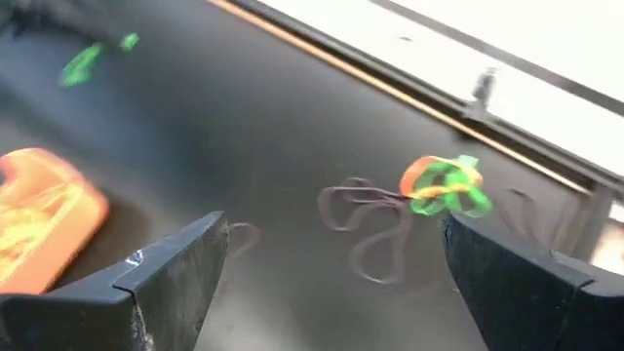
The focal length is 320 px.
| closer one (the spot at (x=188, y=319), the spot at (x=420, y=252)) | spot at (x=188, y=319) |
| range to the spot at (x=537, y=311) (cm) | 6.7 |
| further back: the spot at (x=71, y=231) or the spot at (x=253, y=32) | spot at (x=253, y=32) |
